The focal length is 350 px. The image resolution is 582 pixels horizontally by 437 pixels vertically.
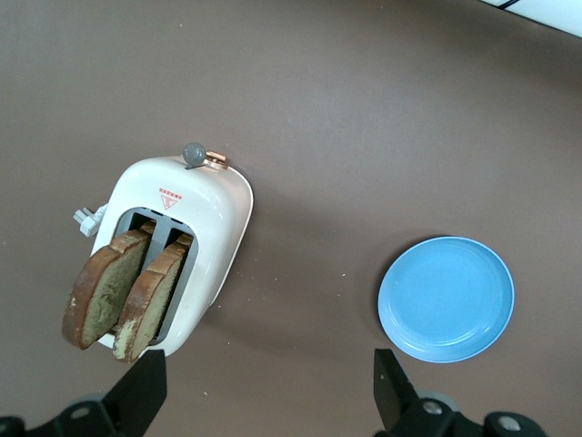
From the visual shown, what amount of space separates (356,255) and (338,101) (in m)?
0.224

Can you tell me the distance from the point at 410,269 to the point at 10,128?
0.621m

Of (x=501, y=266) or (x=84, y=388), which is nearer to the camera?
(x=501, y=266)

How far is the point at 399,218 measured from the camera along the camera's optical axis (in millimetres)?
520

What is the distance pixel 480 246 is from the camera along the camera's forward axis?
506mm

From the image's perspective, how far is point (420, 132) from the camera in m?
0.496

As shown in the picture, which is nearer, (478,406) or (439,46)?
(439,46)

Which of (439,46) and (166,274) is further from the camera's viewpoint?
(439,46)

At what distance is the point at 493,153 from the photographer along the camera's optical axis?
1.639 feet

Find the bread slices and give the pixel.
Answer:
(127,290)

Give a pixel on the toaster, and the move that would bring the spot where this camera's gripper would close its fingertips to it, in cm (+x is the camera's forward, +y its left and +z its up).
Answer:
(195, 228), offset (19.8, 9.0, 5.6)

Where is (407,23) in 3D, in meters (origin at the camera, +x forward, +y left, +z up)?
(0.470, -0.153, 0.267)

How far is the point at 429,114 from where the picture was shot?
1.611ft

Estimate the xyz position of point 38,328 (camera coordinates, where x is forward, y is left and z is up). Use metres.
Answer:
(0.568, 0.415, -0.172)

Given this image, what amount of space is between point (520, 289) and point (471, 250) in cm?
10.8

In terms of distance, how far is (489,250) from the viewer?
0.503 m

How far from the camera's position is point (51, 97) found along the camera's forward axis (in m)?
0.497

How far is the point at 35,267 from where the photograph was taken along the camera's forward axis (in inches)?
21.52

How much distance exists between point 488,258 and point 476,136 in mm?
178
